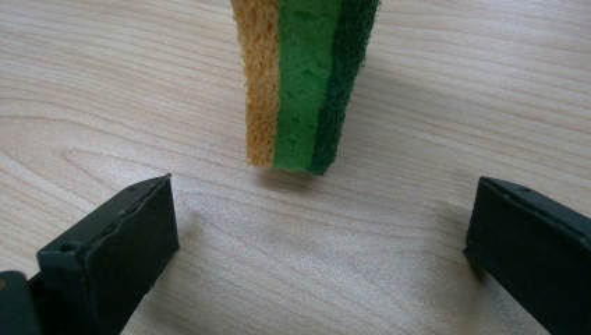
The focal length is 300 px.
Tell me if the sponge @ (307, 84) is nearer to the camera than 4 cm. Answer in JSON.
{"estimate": false}
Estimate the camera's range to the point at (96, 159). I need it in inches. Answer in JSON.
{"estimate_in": 4.3}
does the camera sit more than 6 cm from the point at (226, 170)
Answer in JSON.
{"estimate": true}
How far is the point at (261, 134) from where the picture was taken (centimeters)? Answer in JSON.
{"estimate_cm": 8.5}
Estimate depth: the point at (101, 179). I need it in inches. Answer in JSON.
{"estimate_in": 4.2}
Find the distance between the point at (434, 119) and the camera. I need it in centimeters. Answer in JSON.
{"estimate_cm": 11.7}
